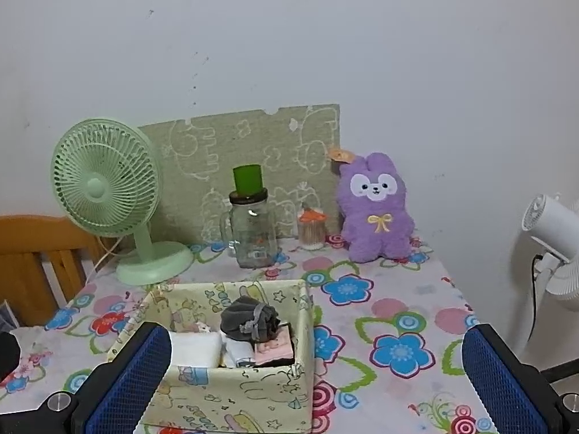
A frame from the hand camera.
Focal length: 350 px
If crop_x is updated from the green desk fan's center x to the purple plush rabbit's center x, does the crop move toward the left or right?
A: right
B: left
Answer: A
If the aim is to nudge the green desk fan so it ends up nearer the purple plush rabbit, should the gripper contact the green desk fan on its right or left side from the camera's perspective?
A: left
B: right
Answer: A
